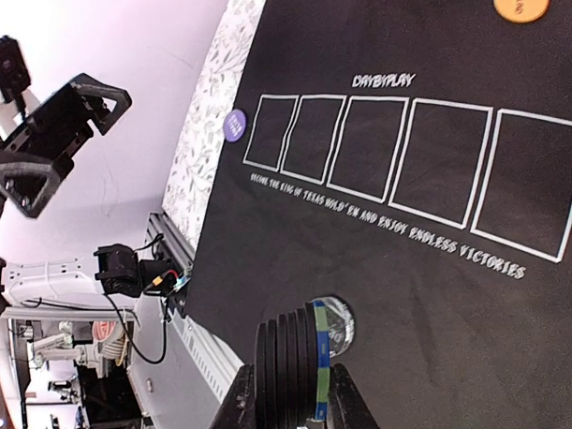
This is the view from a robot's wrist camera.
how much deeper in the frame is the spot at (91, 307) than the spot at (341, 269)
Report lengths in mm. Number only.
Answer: 420
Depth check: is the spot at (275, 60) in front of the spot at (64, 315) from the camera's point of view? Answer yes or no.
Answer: Yes.
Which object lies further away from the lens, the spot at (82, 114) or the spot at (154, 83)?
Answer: spot at (154, 83)
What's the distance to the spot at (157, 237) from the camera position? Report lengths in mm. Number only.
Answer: 652
